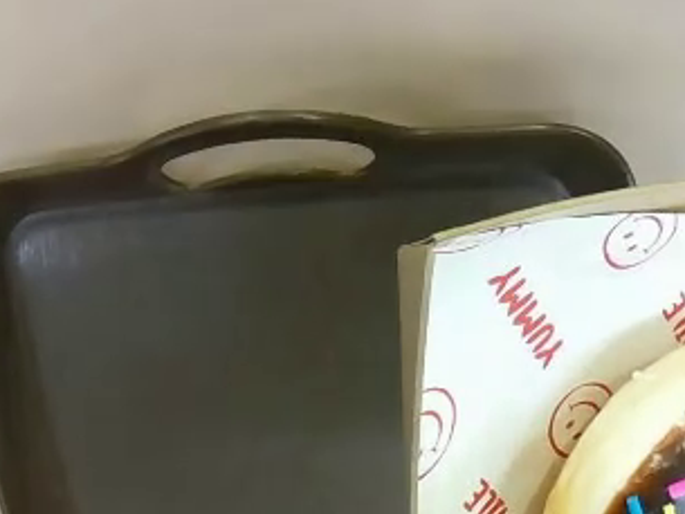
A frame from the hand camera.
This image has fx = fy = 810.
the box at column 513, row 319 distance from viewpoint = 14 centimeters
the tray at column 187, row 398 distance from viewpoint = 36 centimeters
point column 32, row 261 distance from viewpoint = 35 centimeters
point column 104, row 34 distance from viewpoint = 33 centimeters
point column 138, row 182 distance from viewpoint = 33 centimeters
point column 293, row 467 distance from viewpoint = 36 centimeters
